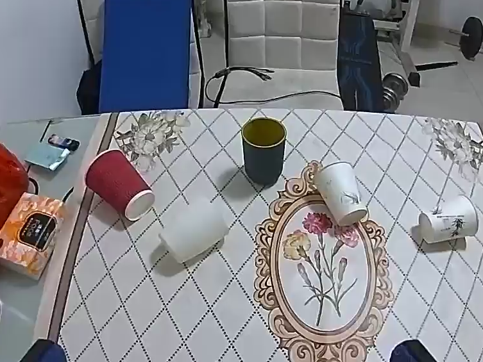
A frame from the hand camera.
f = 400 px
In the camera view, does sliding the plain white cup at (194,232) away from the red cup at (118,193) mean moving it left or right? right
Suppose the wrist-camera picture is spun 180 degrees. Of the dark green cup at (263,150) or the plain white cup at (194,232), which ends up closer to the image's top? the plain white cup
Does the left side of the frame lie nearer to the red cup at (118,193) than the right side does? yes
